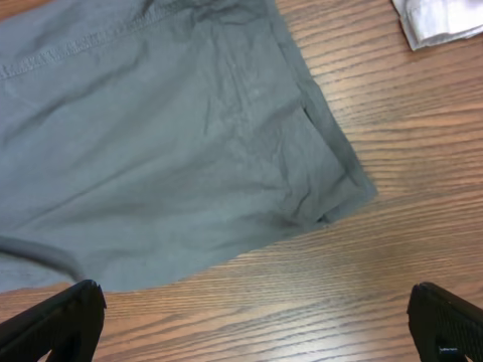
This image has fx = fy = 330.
Answer up or down. In the frame, which way is the beige garment seen at [441, 21] from the grey shorts seen at [145, 154]?

Up.

On the image's horizontal axis, does the beige garment seen at [441, 21] fall left or right of the grey shorts seen at [145, 154]?

Right.

